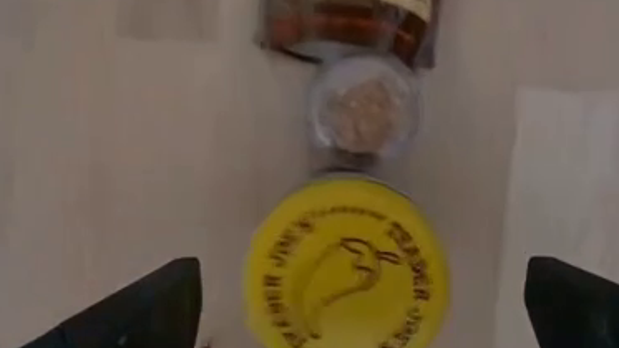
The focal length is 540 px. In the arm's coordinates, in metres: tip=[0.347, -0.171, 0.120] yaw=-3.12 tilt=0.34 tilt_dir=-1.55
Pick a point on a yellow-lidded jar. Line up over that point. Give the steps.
Yellow-lidded jar: pixel (347, 277)
Where the gripper would land: (362, 270)
Gap right in the image ≈ -0.004 m
Gap up in the image ≈ -0.002 m
Image right, in the arm's axes = (cos(yaw), sin(yaw)) = (cos(-3.12), sin(-3.12)) = (-1.000, -0.022)
Image up, in the arm's axes = (-sin(yaw), cos(yaw)) = (0.022, -1.000)
Move = gap right · image right + gap up · image up = -0.004 · (-1.000, -0.022) + (-0.002) · (0.022, -1.000) = (0.004, 0.002) m
Goal = tip + move = (0.347, -0.171) + (0.004, 0.002) = (0.351, -0.169) m
Length of the move = √(0.004² + 0.002²) = 0.004 m
Already lined up (within 0.02 m)? 0.004 < 0.02, so yes
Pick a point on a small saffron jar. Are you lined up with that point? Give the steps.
Small saffron jar: pixel (364, 106)
Where the gripper would land: (362, 270)
Gap right in the image ≈ 0.004 m
Gap up in the image ≈ 0.043 m
Image right, in the arm's axes = (cos(yaw), sin(yaw)) = (cos(-3.12), sin(-3.12)) = (-1.000, -0.022)
Image up, in the arm's axes = (-sin(yaw), cos(yaw)) = (0.022, -1.000)
Move = gap right · image right + gap up · image up = 0.004 · (-1.000, -0.022) + 0.043 · (0.022, -1.000) = (-0.003, -0.043) m
Goal = tip + move = (0.347, -0.171) + (-0.003, -0.043) = (0.344, -0.214) m
Length of the move = √((-0.003)² + (-0.043)²) = 0.043 m
Lined up (within 0.02 m)? 0.043 ≥ 0.02, so no
